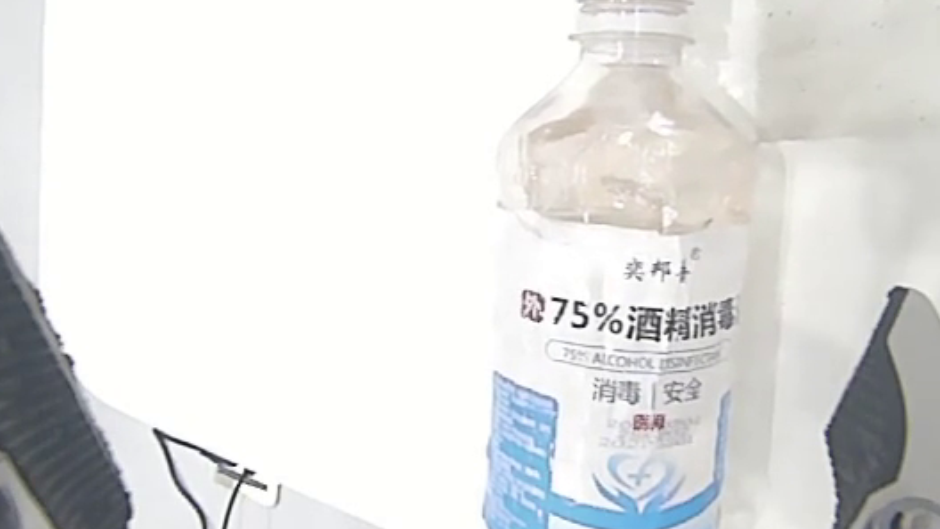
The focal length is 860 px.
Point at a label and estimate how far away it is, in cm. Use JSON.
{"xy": [618, 326], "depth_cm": 20.1}
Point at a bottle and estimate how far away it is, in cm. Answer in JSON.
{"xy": [625, 177], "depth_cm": 19.7}
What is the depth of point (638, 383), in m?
0.203
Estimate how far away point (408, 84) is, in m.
0.278
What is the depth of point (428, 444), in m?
0.303
